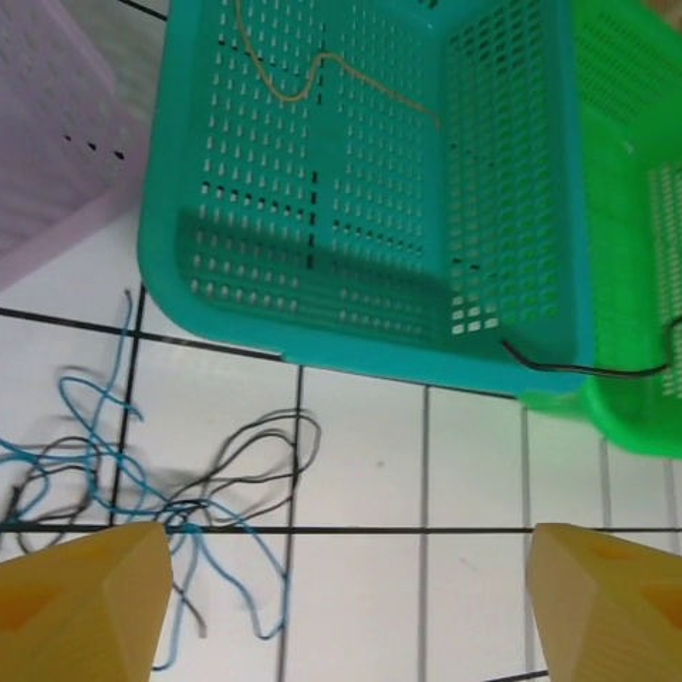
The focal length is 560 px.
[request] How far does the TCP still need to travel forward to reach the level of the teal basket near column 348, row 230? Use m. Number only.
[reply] 0.310
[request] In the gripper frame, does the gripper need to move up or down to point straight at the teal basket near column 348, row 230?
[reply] down
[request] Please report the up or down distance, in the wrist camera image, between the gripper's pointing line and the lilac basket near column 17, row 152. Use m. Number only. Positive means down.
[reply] -0.034
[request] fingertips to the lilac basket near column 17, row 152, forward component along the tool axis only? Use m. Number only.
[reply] 0.227
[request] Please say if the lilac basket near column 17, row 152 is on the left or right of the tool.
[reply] left
